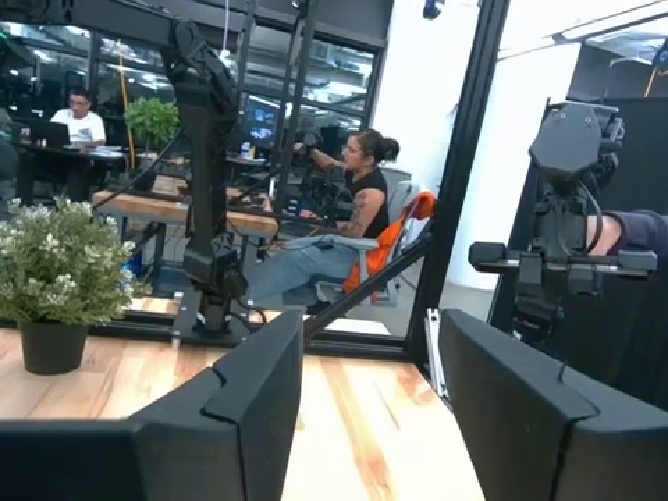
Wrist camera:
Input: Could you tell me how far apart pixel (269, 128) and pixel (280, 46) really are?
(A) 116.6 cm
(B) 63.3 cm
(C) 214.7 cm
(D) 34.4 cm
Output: (B)
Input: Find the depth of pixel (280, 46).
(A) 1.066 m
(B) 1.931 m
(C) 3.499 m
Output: (C)
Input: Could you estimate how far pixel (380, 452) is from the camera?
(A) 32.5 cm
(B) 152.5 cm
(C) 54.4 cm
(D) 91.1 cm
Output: (C)
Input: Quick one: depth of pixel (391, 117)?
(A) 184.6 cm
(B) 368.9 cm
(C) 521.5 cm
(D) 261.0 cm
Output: (B)
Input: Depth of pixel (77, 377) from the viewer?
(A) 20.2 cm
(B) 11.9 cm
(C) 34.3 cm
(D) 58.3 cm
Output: (D)
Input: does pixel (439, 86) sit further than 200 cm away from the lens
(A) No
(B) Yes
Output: (B)
